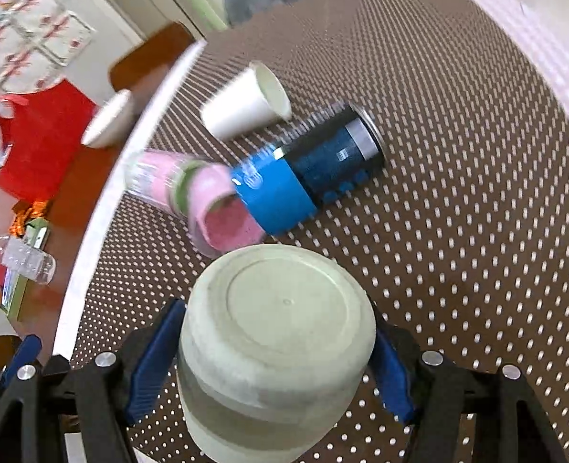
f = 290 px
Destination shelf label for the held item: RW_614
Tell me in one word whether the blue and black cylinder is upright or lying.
Lying
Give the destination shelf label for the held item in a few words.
RW_614
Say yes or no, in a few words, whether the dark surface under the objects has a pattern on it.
Yes, it is patterned.
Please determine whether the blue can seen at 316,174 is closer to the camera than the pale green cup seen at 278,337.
No.
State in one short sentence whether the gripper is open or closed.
The gripper is closed around an object.
